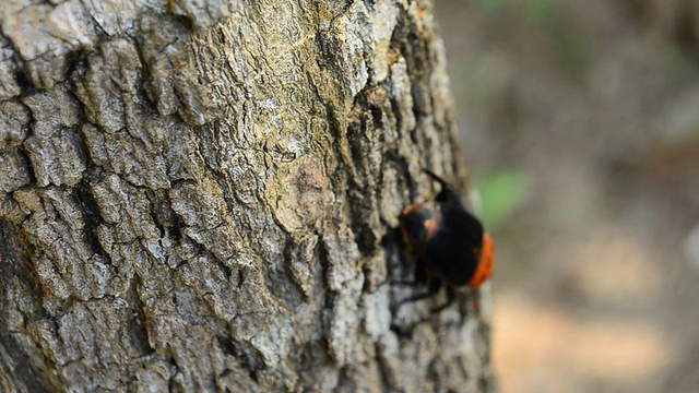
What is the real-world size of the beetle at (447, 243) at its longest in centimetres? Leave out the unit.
2.1
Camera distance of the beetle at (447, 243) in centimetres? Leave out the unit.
14.7
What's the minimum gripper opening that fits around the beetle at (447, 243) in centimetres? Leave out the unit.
1.1
